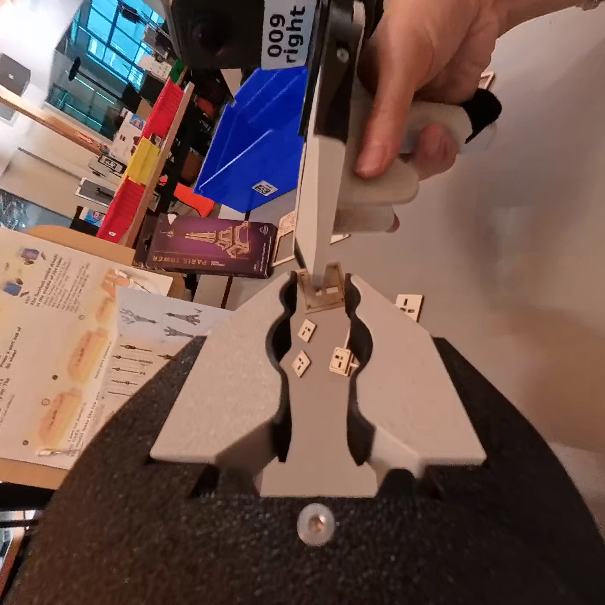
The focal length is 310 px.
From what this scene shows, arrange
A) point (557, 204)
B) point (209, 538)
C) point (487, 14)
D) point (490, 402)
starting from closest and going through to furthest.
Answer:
point (209, 538)
point (490, 402)
point (487, 14)
point (557, 204)

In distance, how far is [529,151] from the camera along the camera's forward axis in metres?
0.238

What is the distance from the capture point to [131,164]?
6.155ft

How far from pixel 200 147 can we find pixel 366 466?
2547 millimetres

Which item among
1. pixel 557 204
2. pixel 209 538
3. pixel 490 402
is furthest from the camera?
pixel 557 204

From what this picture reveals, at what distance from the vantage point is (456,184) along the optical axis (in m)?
0.280

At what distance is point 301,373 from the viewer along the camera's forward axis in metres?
0.348

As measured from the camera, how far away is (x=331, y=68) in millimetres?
138

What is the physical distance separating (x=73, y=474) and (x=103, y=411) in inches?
17.68

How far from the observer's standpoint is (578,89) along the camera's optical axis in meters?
0.226

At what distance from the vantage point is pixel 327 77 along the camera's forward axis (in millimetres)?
138

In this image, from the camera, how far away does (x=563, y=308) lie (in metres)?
0.186

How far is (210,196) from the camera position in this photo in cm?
61.8

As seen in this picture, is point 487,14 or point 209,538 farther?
point 487,14

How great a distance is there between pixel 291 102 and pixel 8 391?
0.637 metres

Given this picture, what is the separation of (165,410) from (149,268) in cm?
46.9

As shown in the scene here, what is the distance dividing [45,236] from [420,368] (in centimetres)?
58.0

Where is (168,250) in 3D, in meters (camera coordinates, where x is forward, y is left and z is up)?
(0.497, 0.203, 0.078)

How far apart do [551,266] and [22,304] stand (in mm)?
612

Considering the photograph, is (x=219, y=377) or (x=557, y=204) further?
(x=557, y=204)

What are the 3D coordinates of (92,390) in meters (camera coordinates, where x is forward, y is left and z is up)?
(0.455, 0.292, -0.125)

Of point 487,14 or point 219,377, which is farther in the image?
point 487,14

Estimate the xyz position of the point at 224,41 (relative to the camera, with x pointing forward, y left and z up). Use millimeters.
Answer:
(191, 45, 152)
